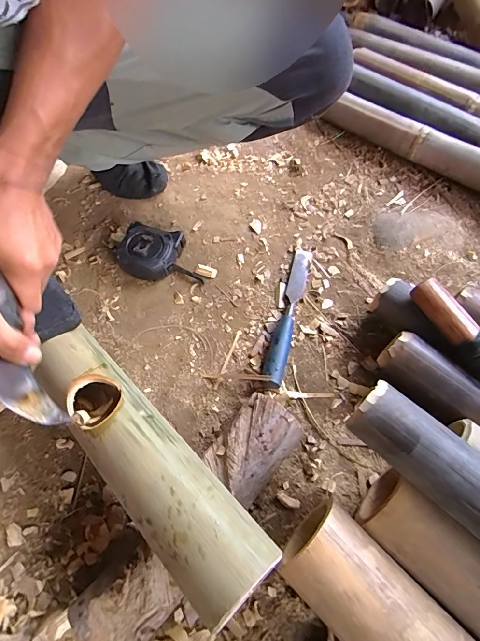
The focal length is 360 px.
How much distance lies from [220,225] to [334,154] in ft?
0.90

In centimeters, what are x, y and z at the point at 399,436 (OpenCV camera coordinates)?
(13.7, 10.0, 30.8)

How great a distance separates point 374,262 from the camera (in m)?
0.55

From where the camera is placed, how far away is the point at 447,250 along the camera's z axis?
1.836 feet

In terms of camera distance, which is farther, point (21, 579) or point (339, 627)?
point (21, 579)

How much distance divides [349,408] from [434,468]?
6.04 inches

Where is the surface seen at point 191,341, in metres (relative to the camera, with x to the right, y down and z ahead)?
(-0.065, 0.029, 0.487)

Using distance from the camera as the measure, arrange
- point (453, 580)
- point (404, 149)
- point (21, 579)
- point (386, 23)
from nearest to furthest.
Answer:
point (453, 580), point (21, 579), point (404, 149), point (386, 23)

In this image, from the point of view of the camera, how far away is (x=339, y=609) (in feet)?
0.95

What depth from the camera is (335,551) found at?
300 mm

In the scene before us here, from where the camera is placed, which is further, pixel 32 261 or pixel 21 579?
pixel 21 579

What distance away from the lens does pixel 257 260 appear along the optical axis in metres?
0.55

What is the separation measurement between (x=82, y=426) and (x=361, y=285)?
413mm

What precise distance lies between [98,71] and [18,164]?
4.12 inches

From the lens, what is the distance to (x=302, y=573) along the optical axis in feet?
1.00

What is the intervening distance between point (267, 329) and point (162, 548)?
0.946 feet

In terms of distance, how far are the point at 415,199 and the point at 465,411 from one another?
14.96 inches

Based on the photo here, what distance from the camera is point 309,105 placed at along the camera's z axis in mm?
408

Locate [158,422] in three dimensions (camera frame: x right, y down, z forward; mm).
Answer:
(-80, 100, 350)

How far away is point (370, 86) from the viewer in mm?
671

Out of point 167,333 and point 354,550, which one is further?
point 167,333

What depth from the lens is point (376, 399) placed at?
0.32 meters

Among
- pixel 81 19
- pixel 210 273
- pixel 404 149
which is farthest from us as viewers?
pixel 404 149
